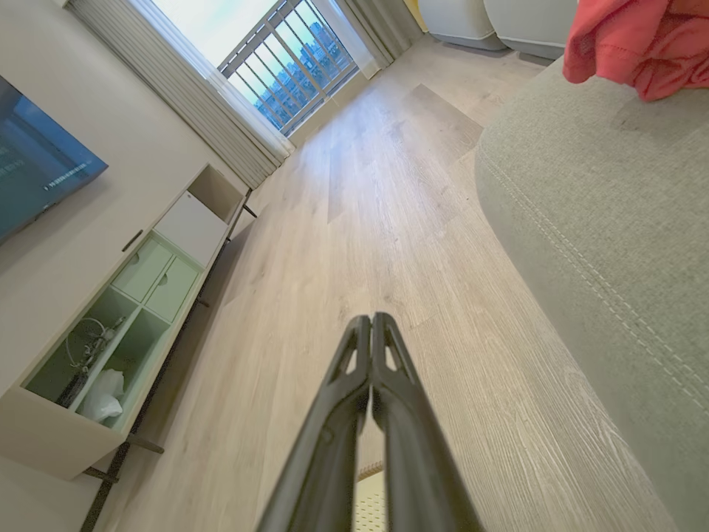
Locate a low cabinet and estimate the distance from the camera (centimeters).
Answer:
(118, 318), 152.2 centimeters

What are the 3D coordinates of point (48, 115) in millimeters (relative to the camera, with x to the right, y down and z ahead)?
(-1837, -904, 2212)

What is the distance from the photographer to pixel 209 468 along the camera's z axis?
103.6 centimetres

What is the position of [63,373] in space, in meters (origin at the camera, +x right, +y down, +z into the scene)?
(-1.044, 0.386, 1.333)

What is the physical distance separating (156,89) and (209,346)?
2885 millimetres

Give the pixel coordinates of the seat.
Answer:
(693, 251)

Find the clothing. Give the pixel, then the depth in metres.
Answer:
[680,41], 0.200 metres

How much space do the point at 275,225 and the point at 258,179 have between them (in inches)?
67.79

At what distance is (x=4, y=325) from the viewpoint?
1412mm

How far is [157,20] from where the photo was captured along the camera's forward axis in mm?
3191

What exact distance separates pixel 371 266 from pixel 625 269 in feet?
3.16

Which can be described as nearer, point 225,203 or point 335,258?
point 335,258

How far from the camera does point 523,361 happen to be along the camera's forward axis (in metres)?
0.60

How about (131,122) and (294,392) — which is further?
(131,122)

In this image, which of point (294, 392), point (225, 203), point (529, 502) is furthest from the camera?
point (225, 203)

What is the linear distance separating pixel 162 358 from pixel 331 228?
85.2 cm

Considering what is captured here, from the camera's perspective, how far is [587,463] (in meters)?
0.44

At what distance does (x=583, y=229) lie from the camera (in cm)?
23.0

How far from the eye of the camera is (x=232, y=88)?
3.52 metres

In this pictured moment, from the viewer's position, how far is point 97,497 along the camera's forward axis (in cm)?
134.9
